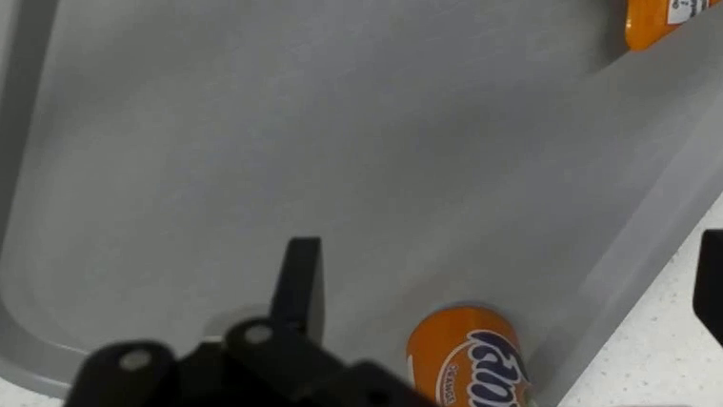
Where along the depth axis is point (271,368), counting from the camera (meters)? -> 0.104 m
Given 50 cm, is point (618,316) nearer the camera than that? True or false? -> True
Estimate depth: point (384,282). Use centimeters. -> 34.3 cm
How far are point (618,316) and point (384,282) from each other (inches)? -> 4.6 in
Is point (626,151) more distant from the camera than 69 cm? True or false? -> False
